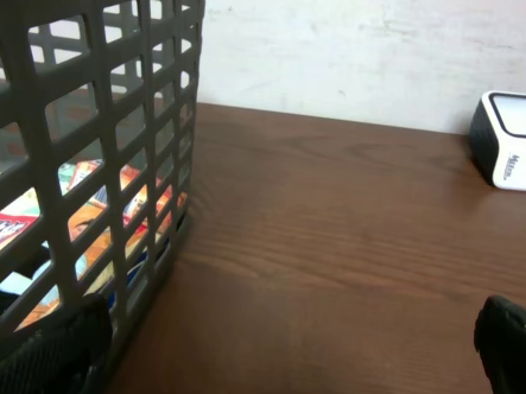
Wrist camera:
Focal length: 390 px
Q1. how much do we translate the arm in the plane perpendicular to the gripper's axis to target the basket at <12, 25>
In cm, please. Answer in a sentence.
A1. In the wrist camera view, aligning the jaws with the basket at <12, 25> takes a move of 7.0 cm to the left and 6.5 cm up.

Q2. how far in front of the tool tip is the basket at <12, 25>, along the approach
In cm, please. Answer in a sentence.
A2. Depth-wise, along the approach, the basket at <12, 25> lies in front of the fingers by 3.3 cm.

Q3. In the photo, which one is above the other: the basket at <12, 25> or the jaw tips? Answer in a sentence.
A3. In the photo, the basket at <12, 25> is above the jaw tips.

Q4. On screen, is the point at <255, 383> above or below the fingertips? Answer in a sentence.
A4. In the image, the point at <255, 383> is below the fingertips.

